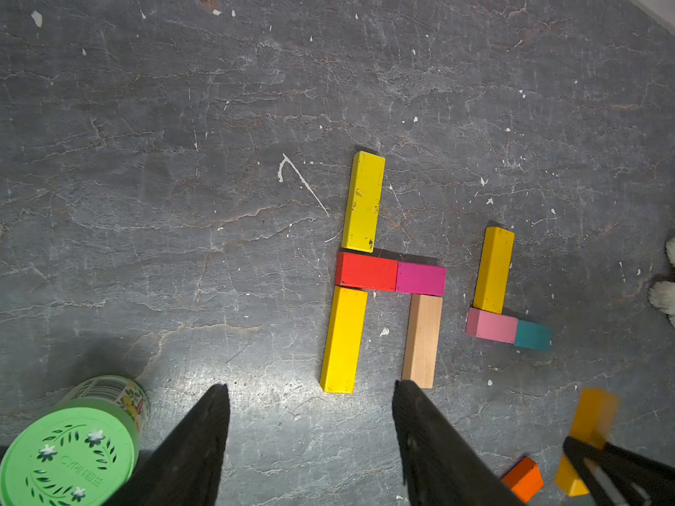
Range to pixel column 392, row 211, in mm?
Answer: 302 millimetres.
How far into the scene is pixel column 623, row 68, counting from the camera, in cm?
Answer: 45.6 centimetres.
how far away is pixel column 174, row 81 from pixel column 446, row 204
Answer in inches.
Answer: 11.5 inches.
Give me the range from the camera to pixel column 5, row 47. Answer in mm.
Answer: 175 millimetres.
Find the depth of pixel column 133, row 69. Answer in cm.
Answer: 20.7 centimetres.
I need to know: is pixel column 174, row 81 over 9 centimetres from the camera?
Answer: Yes.
